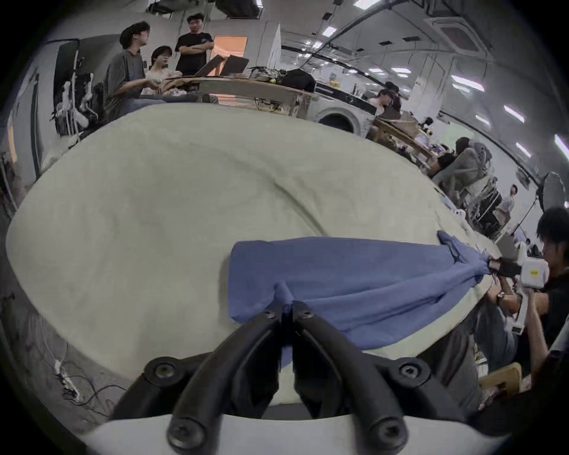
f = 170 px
**Can you tell how far the surface at (x=338, y=262) is from the camera?
[a] 16.1 cm
[b] 8.5 cm**
a

**Is the surface at (x=285, y=255) farther from the camera than the surface at (x=390, y=188)?
[a] No
[b] Yes**
a

**At what distance from the camera does the surface at (x=339, y=155) appear?
[a] 73.9 cm
[b] 48.7 cm
[c] 32.2 cm**
b

**How far is it from the surface at (x=197, y=108) over to the surface at (x=323, y=199)?
[a] 46.9 cm
[b] 81.2 cm**
b

**Work out which of the surface at (x=196, y=299) and the surface at (x=323, y=199) is closer to the camera.
[a] the surface at (x=196, y=299)
[b] the surface at (x=323, y=199)**
a

